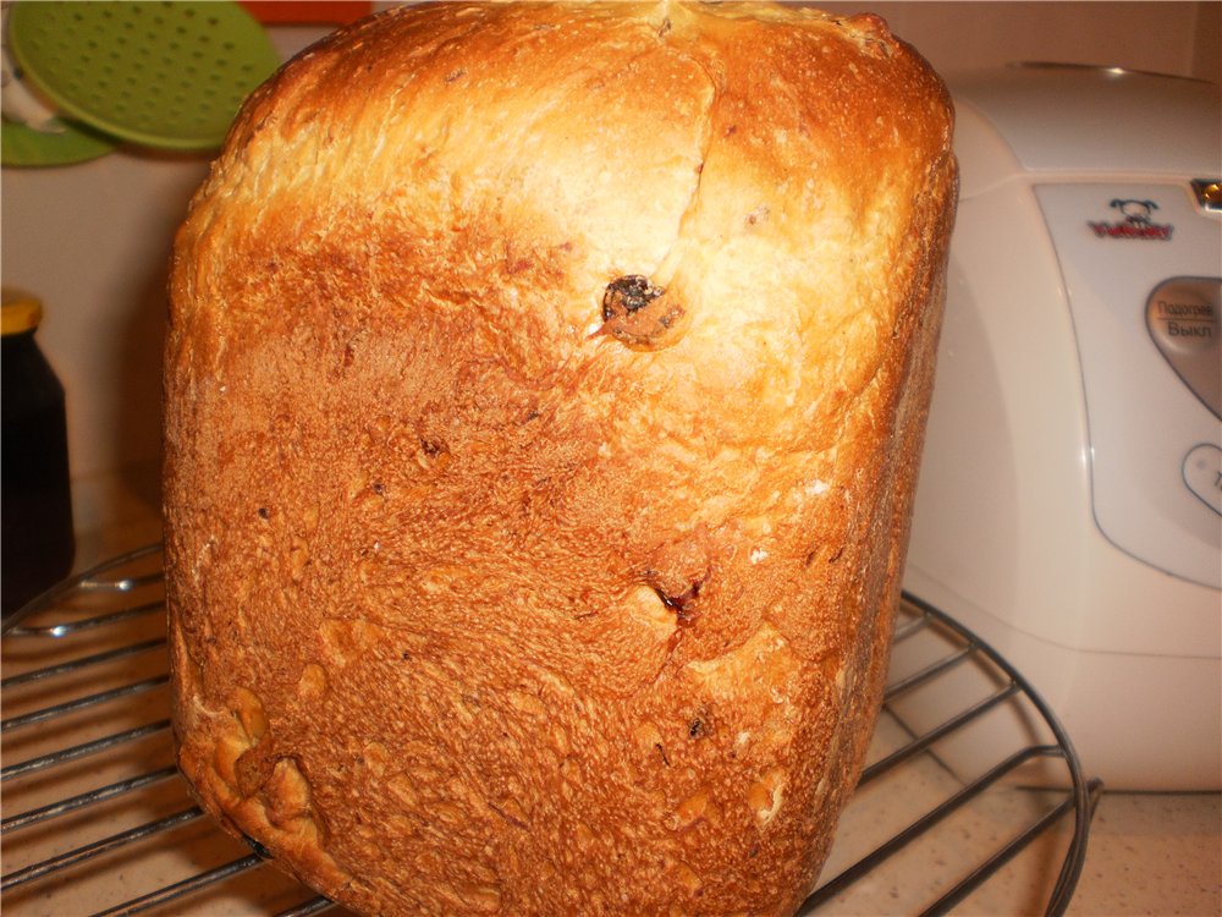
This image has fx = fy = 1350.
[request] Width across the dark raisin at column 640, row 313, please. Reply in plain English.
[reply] 16 millimetres, roughly.
